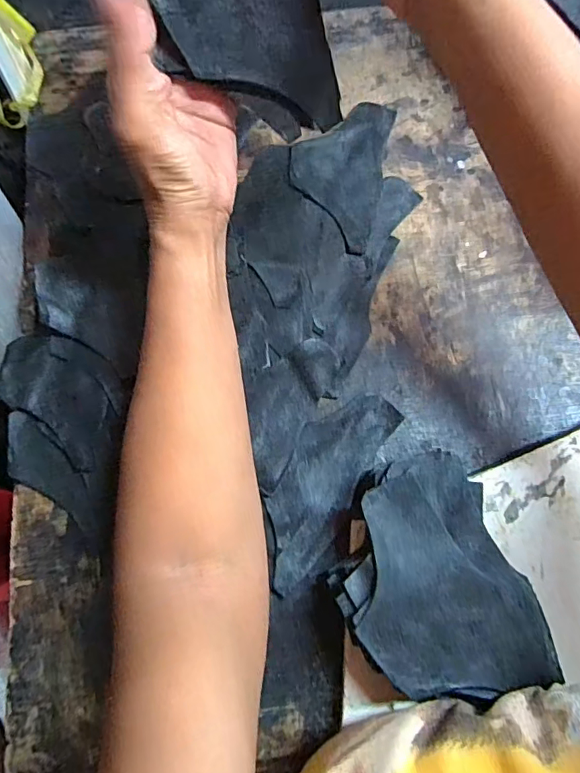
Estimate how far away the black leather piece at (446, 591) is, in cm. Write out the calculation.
Edge pixels: (445, 452), (445, 696)
Real span: about 14.2 cm
Apparent span = 696 - 452 = 244 px
Focal length: about 500 px
Distance from the camera = focal length * real span / apparent span = 500 * 14.2 / 244 = 29.1 cm
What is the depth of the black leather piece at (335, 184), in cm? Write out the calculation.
Edge pixels: (375, 104), (348, 253)
Real span: about 13.0 cm
Apparent span = sqrt((375 - 348)^2 + (253 - 104)^2) = 151 px
Distance from the camera = focal length * real span / apparent span = 500 * 13.0 / 151 = 43.0 cm
